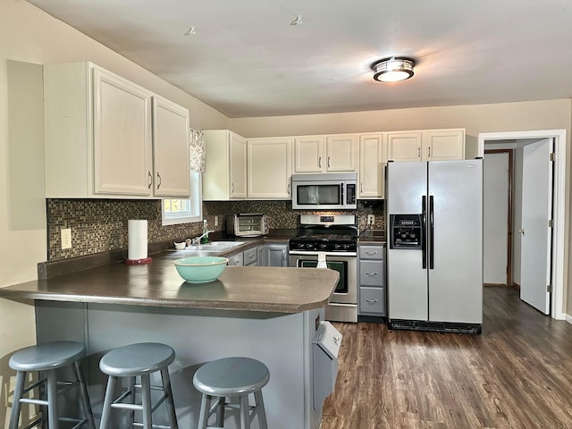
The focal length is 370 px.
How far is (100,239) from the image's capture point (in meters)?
2.60

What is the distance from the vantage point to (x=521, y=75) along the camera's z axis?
10.7 ft

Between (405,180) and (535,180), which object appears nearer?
(405,180)

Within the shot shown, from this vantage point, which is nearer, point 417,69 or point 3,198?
point 3,198

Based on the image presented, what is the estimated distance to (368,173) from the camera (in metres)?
4.34

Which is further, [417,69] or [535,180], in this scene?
[535,180]

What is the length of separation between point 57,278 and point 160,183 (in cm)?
87

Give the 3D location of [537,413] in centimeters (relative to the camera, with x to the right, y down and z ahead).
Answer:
(159, 126, 237)

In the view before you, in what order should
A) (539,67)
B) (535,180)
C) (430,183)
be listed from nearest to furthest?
(539,67)
(430,183)
(535,180)

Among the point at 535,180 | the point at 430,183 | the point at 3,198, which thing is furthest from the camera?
the point at 535,180

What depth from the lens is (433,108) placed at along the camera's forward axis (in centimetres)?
443

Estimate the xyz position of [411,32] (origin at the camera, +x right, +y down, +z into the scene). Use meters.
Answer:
(0.80, -1.17, 2.40)

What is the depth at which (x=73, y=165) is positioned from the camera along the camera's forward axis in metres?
2.05

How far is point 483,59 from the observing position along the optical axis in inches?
112

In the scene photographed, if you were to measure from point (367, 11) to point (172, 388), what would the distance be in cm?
236

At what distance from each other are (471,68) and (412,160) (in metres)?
1.29

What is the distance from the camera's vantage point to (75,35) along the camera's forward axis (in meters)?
2.34

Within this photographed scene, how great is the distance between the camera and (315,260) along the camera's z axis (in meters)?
4.18

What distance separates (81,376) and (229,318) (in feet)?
2.64

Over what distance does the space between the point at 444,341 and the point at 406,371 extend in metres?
0.84

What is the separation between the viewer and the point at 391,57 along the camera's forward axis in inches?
111

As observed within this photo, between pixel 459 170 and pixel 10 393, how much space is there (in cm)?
387

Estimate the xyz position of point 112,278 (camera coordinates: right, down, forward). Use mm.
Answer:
(-1001, 368, 2152)
